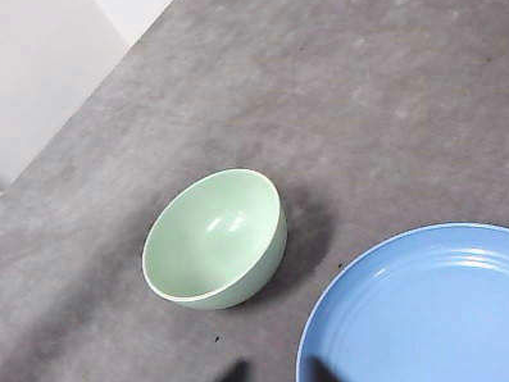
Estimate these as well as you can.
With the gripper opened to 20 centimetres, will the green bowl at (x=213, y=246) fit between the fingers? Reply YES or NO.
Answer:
YES
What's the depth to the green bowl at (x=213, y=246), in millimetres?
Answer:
about 556 millimetres
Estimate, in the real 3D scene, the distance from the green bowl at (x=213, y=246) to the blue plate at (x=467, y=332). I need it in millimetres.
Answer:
about 258 millimetres
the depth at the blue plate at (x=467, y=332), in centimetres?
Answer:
about 38.8 centimetres
